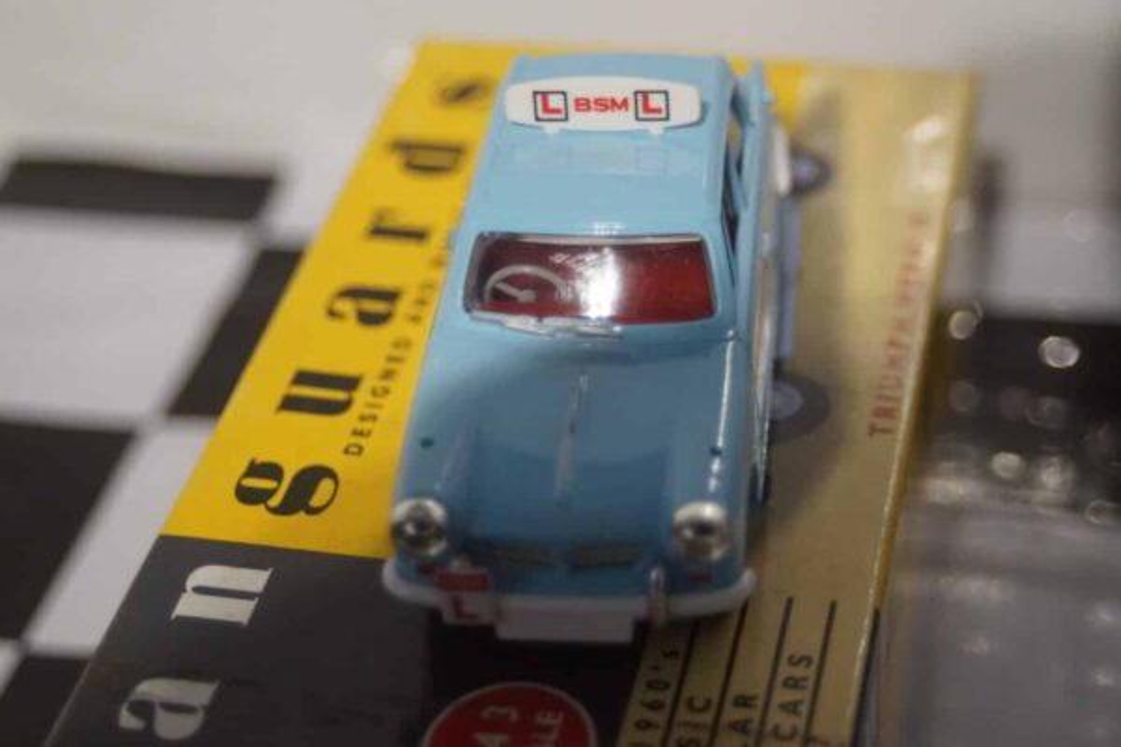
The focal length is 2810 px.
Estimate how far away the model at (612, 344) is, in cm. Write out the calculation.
Endpoints: (627, 51), (561, 641)
True size ≈ 6.3 cm
Size in pixels = √((627 − 561)² + (641 − 51)²) = 594 px
Distance from the camera = focal length × true size / size in pixels = 2810 × 6.3 / 594 = 29.8 cm
